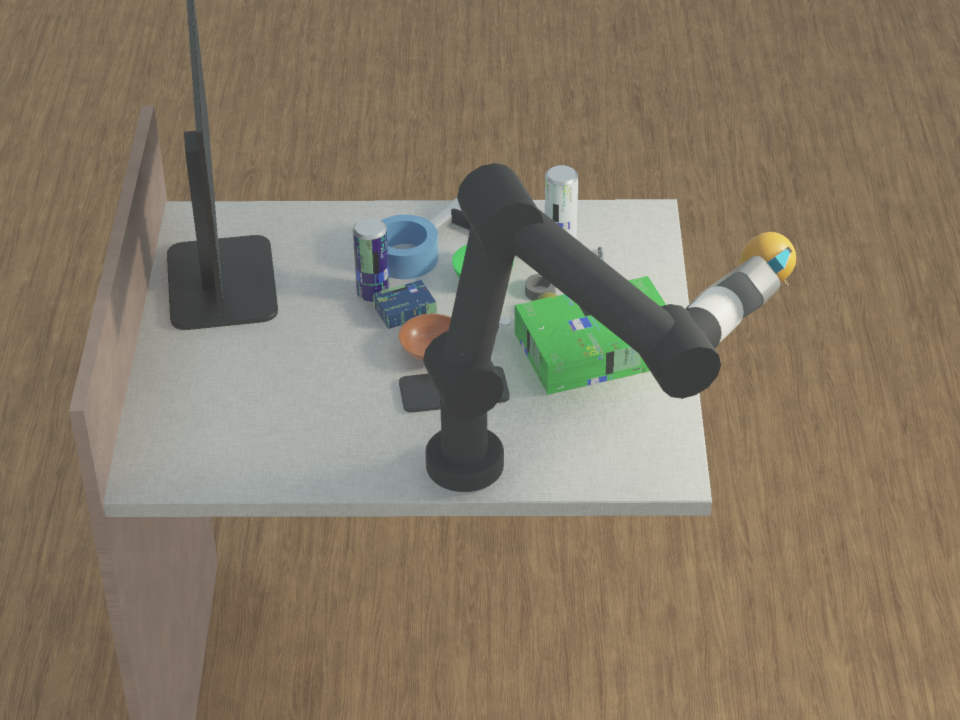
Distance between the can at (x=562, y=197) and the monitor at (x=236, y=253) please
I need it in cm. No need to be exact.
About 54 centimetres
Distance between the point at (x=258, y=246) and the point at (x=686, y=343) please
I need it in cm. No need to be exact.
About 95 centimetres
Distance between the point at (x=470, y=48) and the point at (x=506, y=570) please
I need it in cm. No need to be exact.
About 193 centimetres
